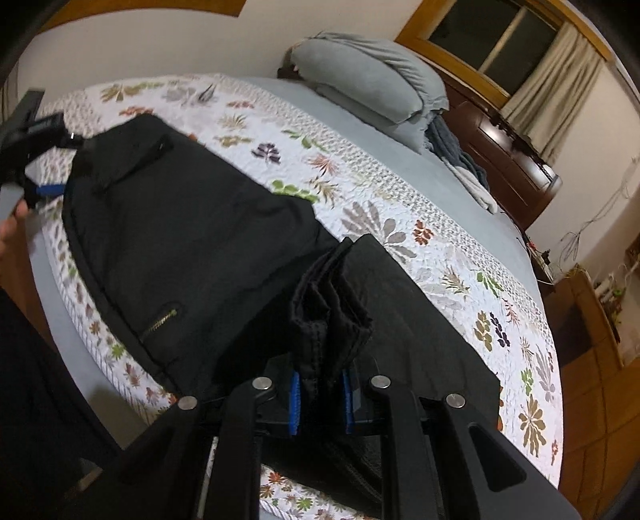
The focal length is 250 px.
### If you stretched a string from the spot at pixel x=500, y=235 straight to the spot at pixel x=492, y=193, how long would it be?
31 inches

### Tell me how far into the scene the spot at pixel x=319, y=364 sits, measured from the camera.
4 inches

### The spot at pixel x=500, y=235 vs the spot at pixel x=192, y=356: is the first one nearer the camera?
no

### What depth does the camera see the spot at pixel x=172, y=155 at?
9 inches

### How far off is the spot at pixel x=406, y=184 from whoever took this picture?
27 inches

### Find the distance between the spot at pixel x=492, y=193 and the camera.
56 inches

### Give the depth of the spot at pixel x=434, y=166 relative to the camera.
40 inches

